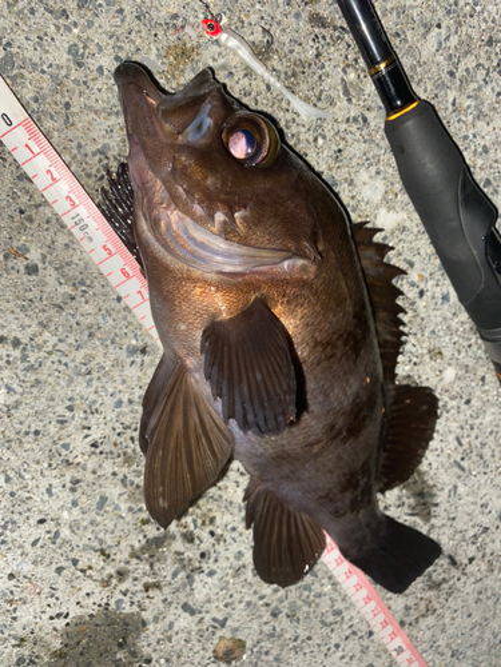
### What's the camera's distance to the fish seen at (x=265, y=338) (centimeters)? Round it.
20 centimeters

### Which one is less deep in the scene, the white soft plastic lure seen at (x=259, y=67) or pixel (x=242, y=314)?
Pixel (x=242, y=314)

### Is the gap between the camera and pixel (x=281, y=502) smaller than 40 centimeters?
Yep

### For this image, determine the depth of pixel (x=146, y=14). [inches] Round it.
9 inches

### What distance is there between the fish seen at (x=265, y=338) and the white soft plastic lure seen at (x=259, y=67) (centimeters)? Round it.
10 centimeters

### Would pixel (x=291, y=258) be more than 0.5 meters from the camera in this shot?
Nope

